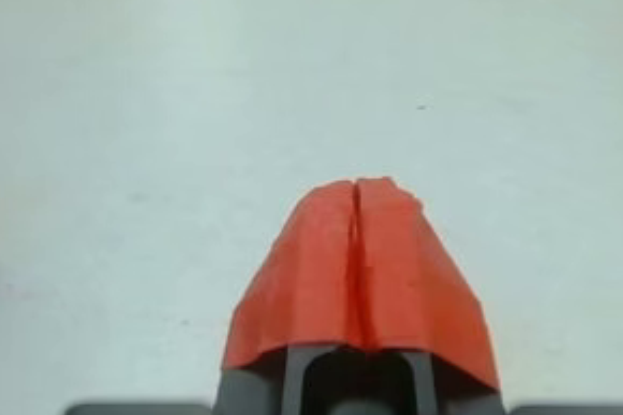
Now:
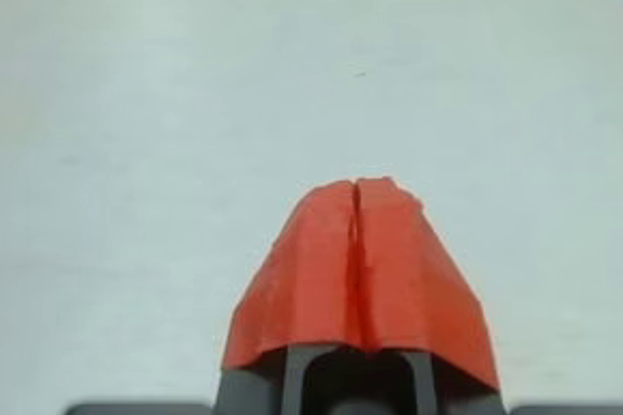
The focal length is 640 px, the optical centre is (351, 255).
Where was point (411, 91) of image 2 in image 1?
[455, 124]
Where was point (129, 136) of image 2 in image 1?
[175, 169]
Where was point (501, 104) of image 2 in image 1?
[547, 139]
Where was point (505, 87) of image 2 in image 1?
[551, 120]
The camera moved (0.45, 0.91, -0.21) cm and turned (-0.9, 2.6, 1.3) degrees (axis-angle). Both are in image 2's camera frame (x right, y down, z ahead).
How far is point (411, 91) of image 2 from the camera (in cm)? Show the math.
Match in image 1: (455, 124)
Lens distortion: small
Without the rotation = (455, 124) rotated by (0.9, -2.6, -1.3) degrees = (423, 112)
Disparity in y = 112 − 91 = 21 px
Pixels from centre = 112 − 255 = -143 px
Depth = (focal length × move down − pixels from centre × move ahead) / disparity = (640 × 0.91 − (-143) × (-0.21)) / 21 = (582.4 − 30.03) / 21 = 552.37 / 21 = 26.3 cm
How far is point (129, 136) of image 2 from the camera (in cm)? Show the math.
Match in image 1: (175, 169)
Lens distortion: small
Without the rotation = (175, 169) rotated by (0.9, -2.6, -1.3) degrees = (141, 162)
Disparity in y = 162 − 136 = 26 px
Pixels from centre = 162 − 255 = -93 px
Depth = (focal length × move down − pixels from centre × move ahead) / disparity = (640 × 0.91 − (-93) × (-0.21)) / 26 = (582.4 − 19.53) / 26 = 562.87 / 26 = 21.6 cm
